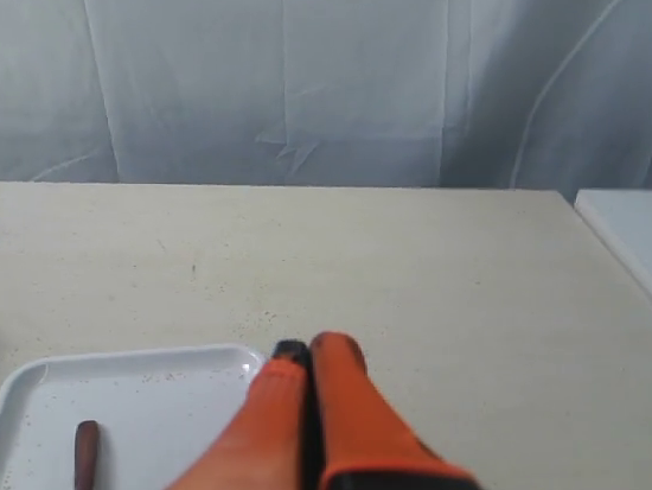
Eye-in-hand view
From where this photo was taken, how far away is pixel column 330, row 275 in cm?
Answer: Approximately 58.3 cm
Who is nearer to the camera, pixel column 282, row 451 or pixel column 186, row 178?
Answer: Pixel column 282, row 451
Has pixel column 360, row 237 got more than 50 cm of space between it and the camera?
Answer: Yes
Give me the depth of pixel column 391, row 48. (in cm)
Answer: Approximately 75.8 cm
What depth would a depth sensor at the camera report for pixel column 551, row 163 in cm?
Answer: Approximately 86.7 cm
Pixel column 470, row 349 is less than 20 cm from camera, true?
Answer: No
